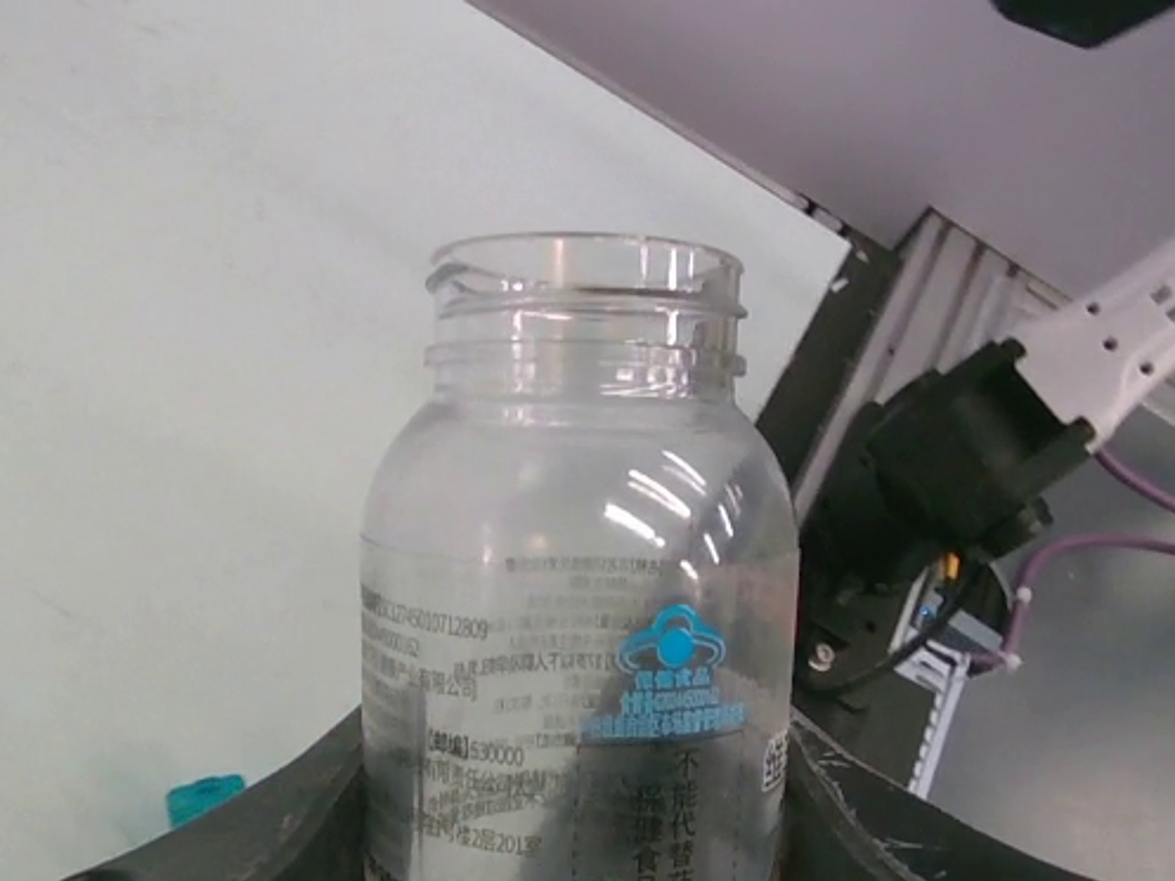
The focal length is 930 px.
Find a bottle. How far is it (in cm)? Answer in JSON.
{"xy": [578, 532], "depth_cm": 8.8}
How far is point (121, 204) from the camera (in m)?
0.494
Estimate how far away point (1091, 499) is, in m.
0.607
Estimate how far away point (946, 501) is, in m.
0.409
